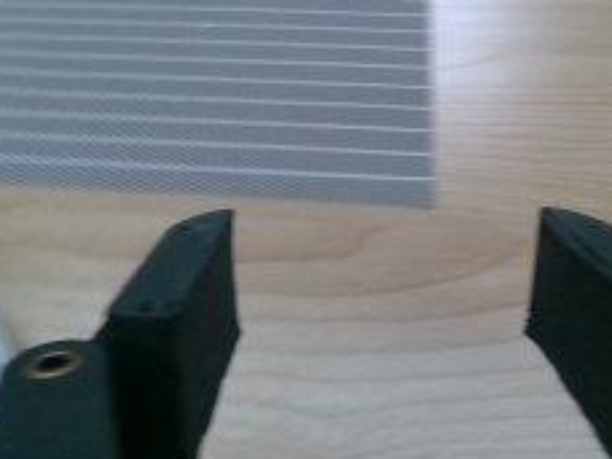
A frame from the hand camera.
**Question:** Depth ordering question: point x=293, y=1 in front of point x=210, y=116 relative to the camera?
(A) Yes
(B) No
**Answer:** B

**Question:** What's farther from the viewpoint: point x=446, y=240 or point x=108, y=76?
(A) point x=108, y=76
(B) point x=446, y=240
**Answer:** A

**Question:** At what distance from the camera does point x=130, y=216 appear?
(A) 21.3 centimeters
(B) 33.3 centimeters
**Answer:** A

